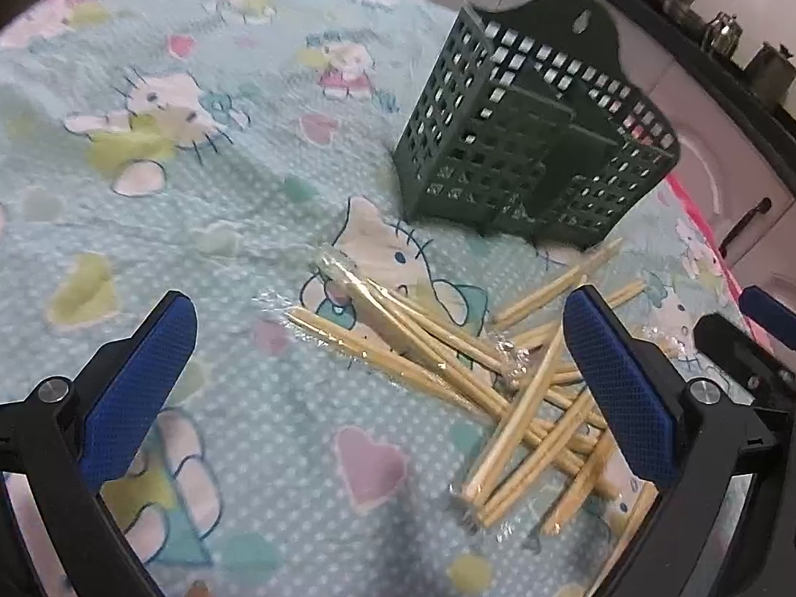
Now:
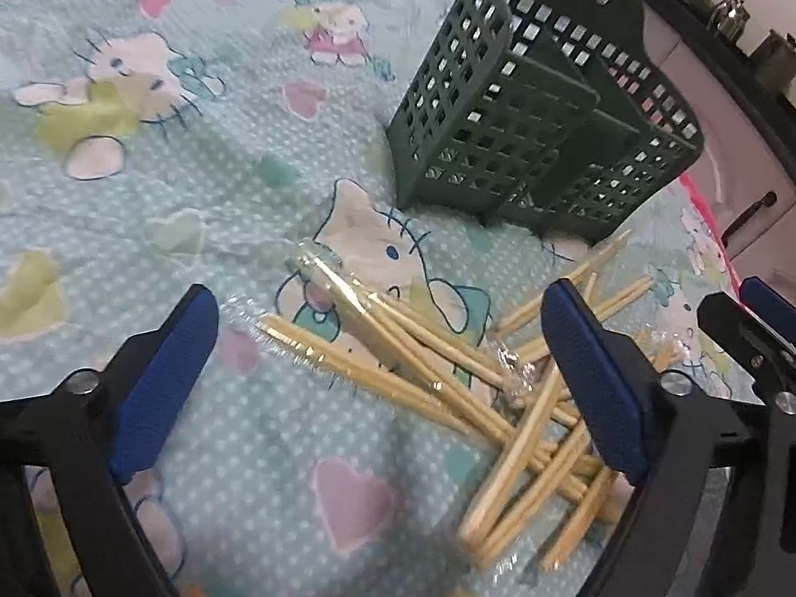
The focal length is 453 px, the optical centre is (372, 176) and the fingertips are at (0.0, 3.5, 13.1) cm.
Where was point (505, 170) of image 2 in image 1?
[497, 184]
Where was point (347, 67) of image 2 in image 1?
[356, 101]
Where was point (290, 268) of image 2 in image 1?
[312, 269]
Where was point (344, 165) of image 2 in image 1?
[356, 185]
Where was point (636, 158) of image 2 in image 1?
[618, 169]
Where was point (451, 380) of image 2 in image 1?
[454, 363]
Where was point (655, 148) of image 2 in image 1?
[635, 158]
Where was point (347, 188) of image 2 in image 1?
[360, 203]
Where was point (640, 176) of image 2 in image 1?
[623, 185]
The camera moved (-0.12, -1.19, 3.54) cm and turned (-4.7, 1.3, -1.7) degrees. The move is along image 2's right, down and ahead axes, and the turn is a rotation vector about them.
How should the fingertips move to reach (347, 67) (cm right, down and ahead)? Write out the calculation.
Match in image 1: (356, 101)
Lens distortion: small
Without the rotation = (356, 101) rotated by (4.7, -1.3, 1.7) degrees = (348, 62)
Disparity in y = 62 - 67 = -5 px, too small to triangulate
Depth ≈ 31.2 cm
Right of the camera = (x - centre x) × depth / focal length = (347 - 372) × 31.2 / 453 = -1.7 cm
Down from the camera = (y - centre y) × depth / focal length = (67 - 176) × 31.2 / 453 = -7.5 cm
From the fingertips = (right, down, depth) - fingertips = (-1.7, -7.5, 31.2) - (0.0, 3.5, 13.1) = (-1.7, -11.0, 18.1) cm
Between the fingers? no
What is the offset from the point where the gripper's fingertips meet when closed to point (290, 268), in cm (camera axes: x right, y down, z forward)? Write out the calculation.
Match in image 1: (312, 269)
Lens distortion: small
Without the rotation = (312, 269) rotated by (4.7, -1.3, 1.7) degrees = (300, 229)
Disparity in y = 229 - 268 = -39 px
Pixels from centre = 229 - 176 = 53 px
Depth = (focal length × move down - pixels from centre × move ahead) / disparity = (453 × (-1.19) - 53 × 3.54) / (-39) = (-539.07 - 187.62) / (-39) = -726.69 / (-39) = 18.6 cm
Right of the camera ≈ -3.5 cm
Down from the camera ≈ 3.9 cm
From the fingertips = (right, down, depth) - fingertips = (-3.5, 3.9, 18.6) - (0.0, 3.5, 13.1) = (-3.5, 0.4, 5.5) cm
Between the fingers? no
